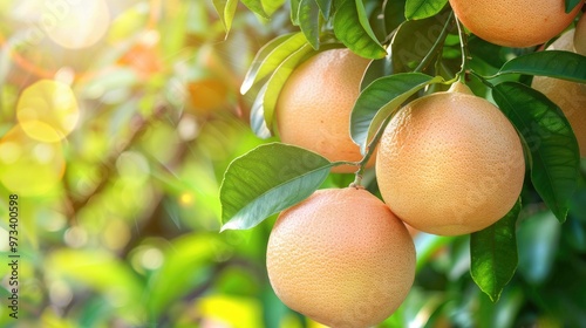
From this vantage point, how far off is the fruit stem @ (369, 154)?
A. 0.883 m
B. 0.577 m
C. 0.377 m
A.
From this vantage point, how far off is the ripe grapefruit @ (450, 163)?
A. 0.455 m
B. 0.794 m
B.
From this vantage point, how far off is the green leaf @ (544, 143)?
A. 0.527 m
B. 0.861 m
B.
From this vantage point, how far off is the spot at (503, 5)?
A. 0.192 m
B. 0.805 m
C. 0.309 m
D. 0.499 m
B.
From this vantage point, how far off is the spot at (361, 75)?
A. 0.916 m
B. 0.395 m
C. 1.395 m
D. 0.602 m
A.
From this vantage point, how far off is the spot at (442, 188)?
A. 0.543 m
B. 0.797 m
B.
